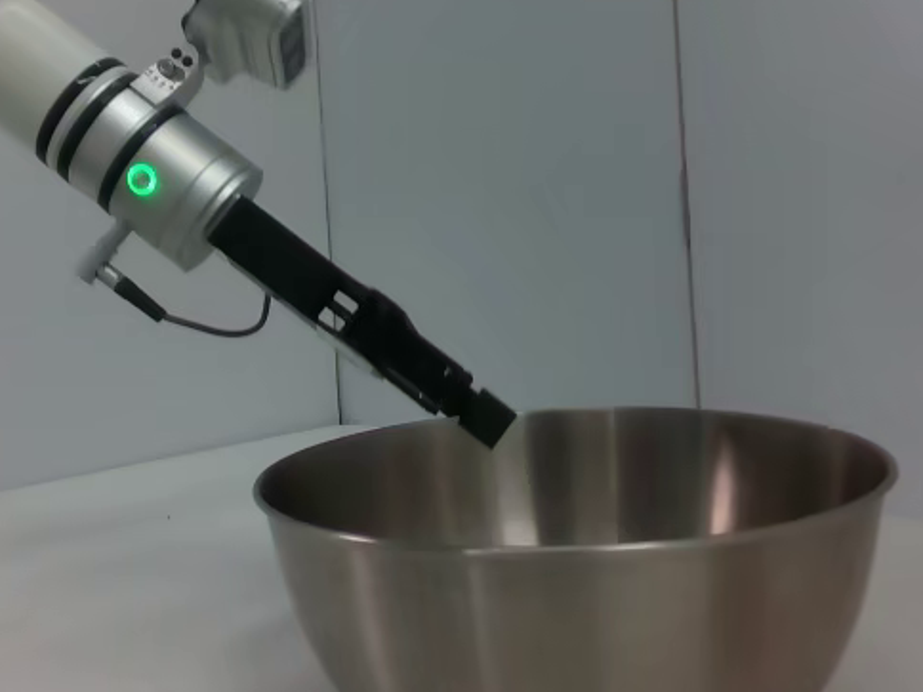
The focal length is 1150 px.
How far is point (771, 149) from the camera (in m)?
0.670
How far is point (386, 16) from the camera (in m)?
0.941
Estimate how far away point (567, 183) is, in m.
0.802
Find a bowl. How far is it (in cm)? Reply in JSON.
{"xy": [620, 570], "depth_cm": 30.0}
